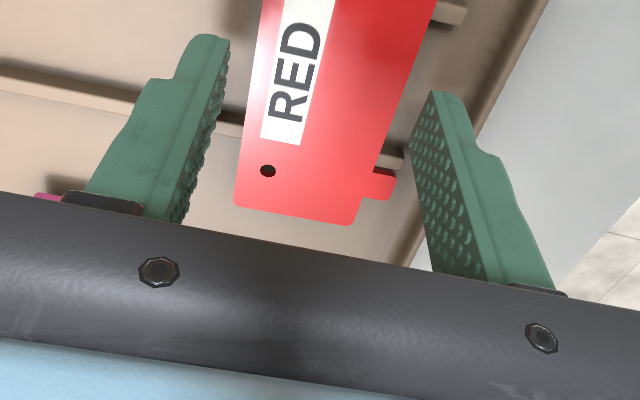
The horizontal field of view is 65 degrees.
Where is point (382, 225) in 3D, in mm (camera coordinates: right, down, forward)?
(27, 11, 214)

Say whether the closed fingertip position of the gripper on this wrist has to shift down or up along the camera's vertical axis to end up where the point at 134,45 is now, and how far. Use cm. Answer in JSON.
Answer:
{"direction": "up", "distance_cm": 1.9}

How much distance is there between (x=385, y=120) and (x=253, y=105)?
4.4 cm

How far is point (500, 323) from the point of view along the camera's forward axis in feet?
0.220

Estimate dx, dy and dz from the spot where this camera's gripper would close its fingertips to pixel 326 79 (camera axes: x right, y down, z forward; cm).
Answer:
(0.0, -0.6, 0.9)

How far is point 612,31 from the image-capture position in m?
0.162

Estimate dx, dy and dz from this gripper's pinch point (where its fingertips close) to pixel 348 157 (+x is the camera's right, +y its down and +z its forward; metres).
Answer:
(0.009, 0.017, 0.028)

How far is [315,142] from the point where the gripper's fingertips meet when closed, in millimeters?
27

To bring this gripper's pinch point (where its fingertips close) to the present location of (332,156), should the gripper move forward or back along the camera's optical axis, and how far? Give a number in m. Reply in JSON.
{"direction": "forward", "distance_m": 0.028}

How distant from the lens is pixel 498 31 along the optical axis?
6.16 inches

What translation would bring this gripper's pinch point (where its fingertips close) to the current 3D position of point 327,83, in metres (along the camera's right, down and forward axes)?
(0.001, -0.005, 0.009)

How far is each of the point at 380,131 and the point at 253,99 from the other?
0.144 feet

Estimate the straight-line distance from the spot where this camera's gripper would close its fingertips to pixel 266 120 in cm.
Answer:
2.8

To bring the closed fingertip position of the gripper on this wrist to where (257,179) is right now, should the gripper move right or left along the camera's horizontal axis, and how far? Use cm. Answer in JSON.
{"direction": "left", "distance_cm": 2.5}

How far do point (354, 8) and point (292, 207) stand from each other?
3.14 inches

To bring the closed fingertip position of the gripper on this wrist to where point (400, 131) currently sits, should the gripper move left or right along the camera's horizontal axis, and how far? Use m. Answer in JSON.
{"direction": "right", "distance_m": 0.028}

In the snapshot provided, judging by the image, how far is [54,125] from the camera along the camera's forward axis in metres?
0.185

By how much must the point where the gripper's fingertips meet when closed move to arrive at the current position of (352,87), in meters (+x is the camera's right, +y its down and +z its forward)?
(0.009, -0.004, 0.010)

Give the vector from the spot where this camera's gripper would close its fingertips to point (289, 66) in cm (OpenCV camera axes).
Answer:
(-1.1, -1.0, 0.6)

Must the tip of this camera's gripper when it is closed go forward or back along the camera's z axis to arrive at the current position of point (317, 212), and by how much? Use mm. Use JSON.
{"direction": "forward", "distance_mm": 46}
